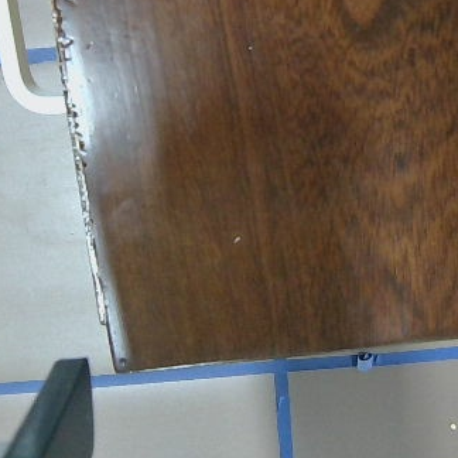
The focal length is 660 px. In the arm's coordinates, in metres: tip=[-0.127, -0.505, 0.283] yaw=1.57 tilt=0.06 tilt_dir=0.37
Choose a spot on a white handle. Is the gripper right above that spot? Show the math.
White handle: at (23, 88)
Where the gripper would land: (266, 257)
Offset right in the image ≈ -0.097 m
Offset up in the image ≈ 0.058 m
Image right, in the arm's axes = (cos(yaw), sin(yaw)) = (cos(1.57), sin(1.57)) = (0.001, 1.000)
Image up, in the arm's axes = (-sin(yaw), cos(yaw)) = (-1.000, 0.001)
Move = offset right × image right + offset up × image up = -0.097 × (0.001, 1.000) + 0.058 × (-1.000, 0.001) = (-0.058, -0.097) m
Target = tip + move = (-0.127, -0.505) + (-0.058, -0.097) = (-0.185, -0.602) m
Distance to move = √((-0.058)² + (-0.097)²) = 0.113 m
Lined up (within 0.02 m)? 0.113 ≥ 0.02, so no
